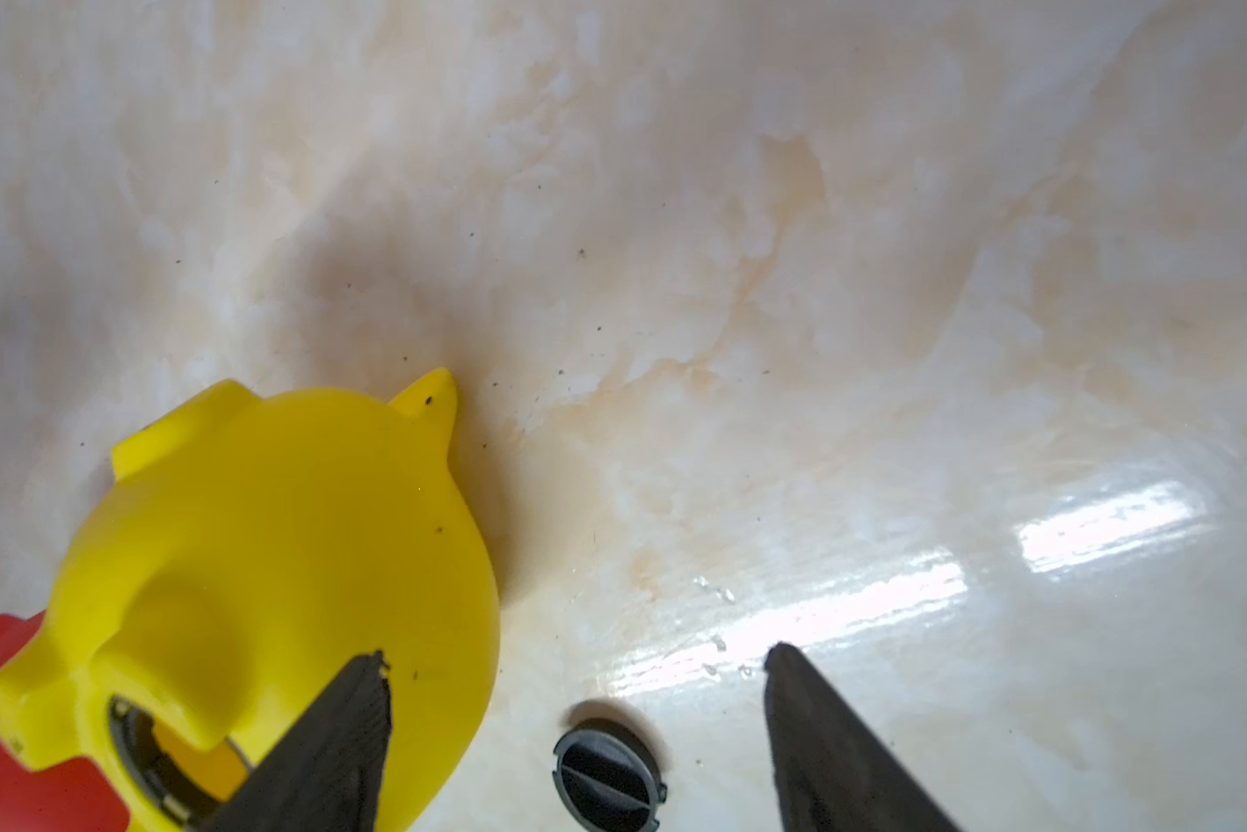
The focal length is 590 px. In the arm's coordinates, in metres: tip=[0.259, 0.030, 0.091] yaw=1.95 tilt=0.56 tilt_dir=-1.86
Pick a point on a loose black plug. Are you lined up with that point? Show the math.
Loose black plug: at (608, 784)
Going straight down, the gripper lands at: (705, 505)
Gap right in the image ≈ -0.028 m
Gap up in the image ≈ -0.093 m
Image right, in the arm's axes = (cos(yaw), sin(yaw)) = (cos(1.95), sin(1.95)) = (-0.370, 0.929)
Image up, in the arm's axes = (-sin(yaw), cos(yaw)) = (-0.929, -0.370)
Move = gap right · image right + gap up · image up = -0.028 · (-0.370, 0.929) + (-0.093) · (-0.929, -0.370) = (0.097, 0.008) m
Goal = tip + move = (0.259, 0.030) + (0.097, 0.008) = (0.356, 0.038) m
Distance to move = √(0.097² + 0.008²) = 0.097 m
Lined up (within 0.02 m)? 0.097 ≥ 0.02, so no
